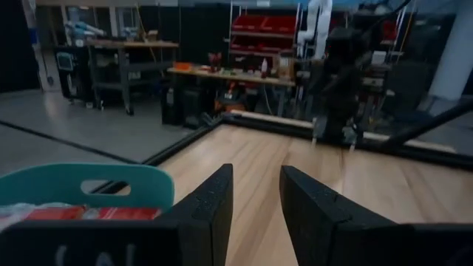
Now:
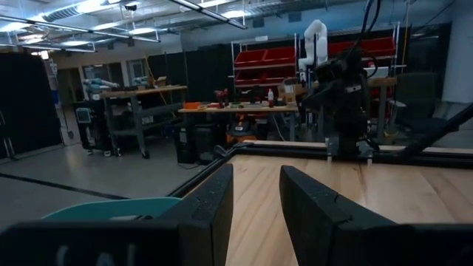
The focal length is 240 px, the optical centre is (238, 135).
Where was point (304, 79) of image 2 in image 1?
[300, 54]
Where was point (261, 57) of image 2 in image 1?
[260, 23]
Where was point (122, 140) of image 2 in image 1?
[105, 93]
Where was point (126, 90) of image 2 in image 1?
[113, 40]
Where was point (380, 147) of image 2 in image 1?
[364, 134]
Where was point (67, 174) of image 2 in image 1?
[45, 122]
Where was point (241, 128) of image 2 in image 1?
[230, 96]
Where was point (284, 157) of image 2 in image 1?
[270, 132]
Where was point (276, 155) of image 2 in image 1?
[262, 129]
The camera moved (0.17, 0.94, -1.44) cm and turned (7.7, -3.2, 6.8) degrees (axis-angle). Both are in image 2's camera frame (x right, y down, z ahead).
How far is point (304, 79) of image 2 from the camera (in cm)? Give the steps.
Same point in image 1: (300, 54)
Lens distortion: small
With the camera's turn undone = (300, 54) rotated by (-7.7, 3.2, -6.8) degrees = (304, 80)
Shift in y = 80 - 79 = 1 px, too small to triangulate
Estimated depth ≈ 269.1 cm
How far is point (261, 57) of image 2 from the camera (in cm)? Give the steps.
Same point in image 1: (260, 23)
Lens distortion: small
With the camera's turn undone = (260, 23) rotated by (-7.7, 3.2, -6.8) degrees = (261, 57)
Shift in x = 261 - 261 = 0 px, too small to triangulate
Estimated depth ≈ 365.4 cm
